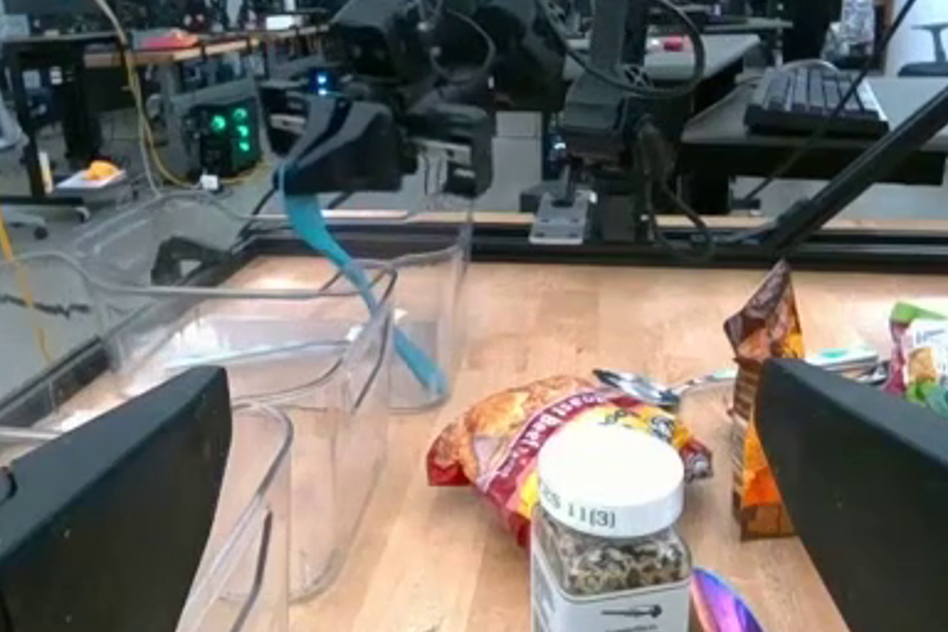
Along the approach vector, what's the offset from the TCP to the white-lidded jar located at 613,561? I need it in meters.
Estimated 0.097m.

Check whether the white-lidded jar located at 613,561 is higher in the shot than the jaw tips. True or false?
False.

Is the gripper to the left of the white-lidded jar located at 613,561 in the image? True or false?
true

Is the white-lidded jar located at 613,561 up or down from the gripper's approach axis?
It's down.

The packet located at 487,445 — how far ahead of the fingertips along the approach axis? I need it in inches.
Looks like 9.9in.

